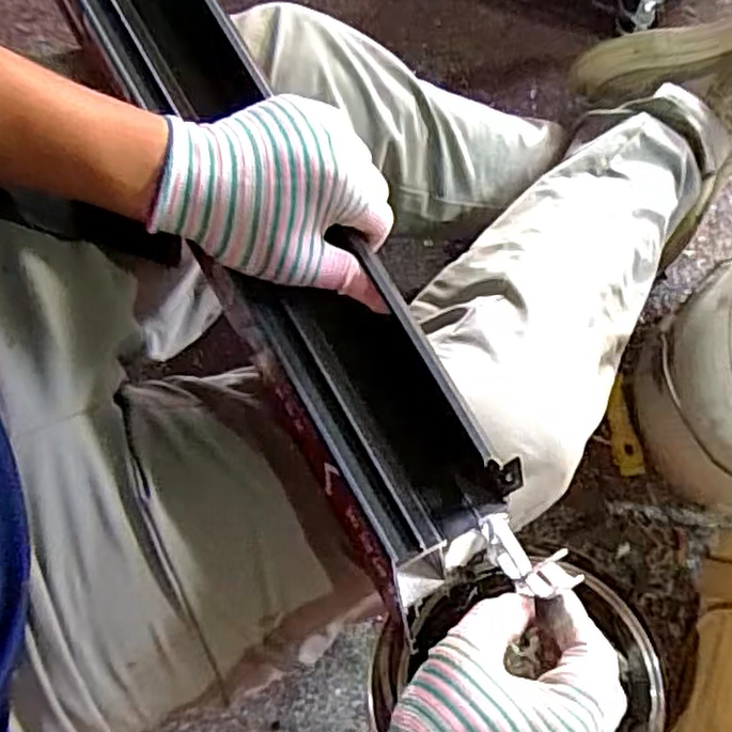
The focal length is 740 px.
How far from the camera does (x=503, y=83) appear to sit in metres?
0.921

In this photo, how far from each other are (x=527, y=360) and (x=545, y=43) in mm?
583

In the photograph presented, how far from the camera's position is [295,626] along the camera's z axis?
1.425 feet

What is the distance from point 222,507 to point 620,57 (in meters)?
0.603

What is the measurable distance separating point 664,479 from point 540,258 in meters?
0.371

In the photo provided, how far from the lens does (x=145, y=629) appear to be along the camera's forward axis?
0.409 m

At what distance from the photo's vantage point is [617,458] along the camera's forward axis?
77.9 centimetres

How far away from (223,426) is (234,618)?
112 mm

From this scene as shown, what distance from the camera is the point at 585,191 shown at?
631 millimetres

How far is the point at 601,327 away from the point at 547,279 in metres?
0.054

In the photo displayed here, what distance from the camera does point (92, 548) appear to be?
0.410 m

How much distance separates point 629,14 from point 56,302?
2.384ft

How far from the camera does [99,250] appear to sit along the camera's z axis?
1.537 feet

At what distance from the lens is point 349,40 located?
57.9cm

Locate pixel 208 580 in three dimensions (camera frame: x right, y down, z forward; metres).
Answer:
(-0.089, 0.121, 0.418)

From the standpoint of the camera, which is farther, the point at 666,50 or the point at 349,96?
the point at 666,50

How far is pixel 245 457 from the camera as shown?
0.437 m

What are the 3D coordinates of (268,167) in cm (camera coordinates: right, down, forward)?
(-5.2, -10.6, 39.5)

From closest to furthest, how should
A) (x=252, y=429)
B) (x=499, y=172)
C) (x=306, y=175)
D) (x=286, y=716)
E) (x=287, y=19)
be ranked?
(x=306, y=175), (x=252, y=429), (x=287, y=19), (x=499, y=172), (x=286, y=716)

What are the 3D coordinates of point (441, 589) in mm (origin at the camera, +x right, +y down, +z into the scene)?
(42, 125, 413)

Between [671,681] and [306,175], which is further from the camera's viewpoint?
[671,681]

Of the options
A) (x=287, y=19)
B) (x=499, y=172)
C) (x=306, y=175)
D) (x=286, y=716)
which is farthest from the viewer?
(x=286, y=716)

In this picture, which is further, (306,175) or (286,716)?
(286,716)
